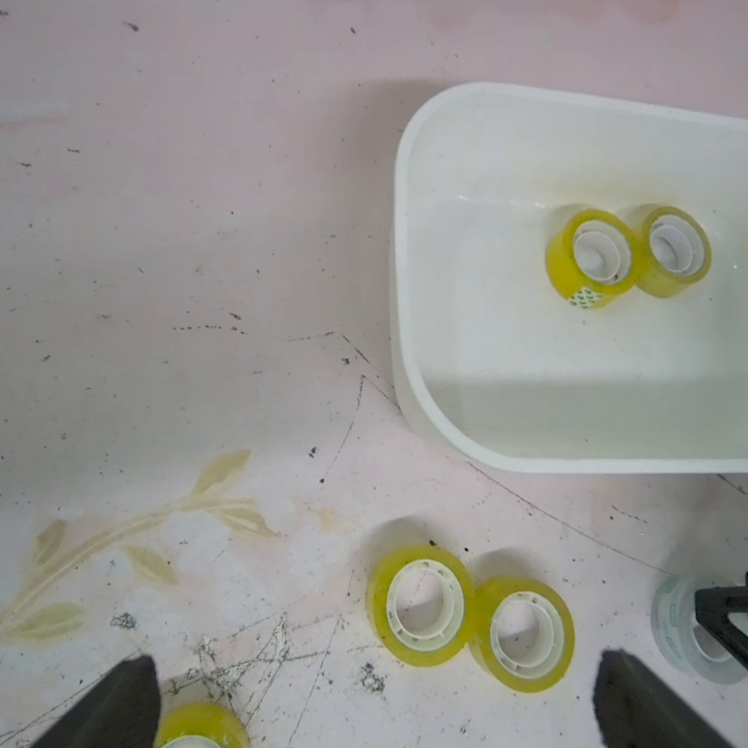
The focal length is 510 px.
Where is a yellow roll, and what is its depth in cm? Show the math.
Position in the image: (530, 673)
Edge pixels: (472, 627), (574, 642)
Apparent span = sqrt((574 - 472)**2 + (642 - 627)**2) = 103 px
Real span ~ 4.8 cm
Distance = focal length * real span / apparent span = 510 * 4.8 / 103 = 23.8 cm
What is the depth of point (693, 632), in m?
0.259
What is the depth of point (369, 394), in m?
0.258
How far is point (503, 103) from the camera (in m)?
0.236
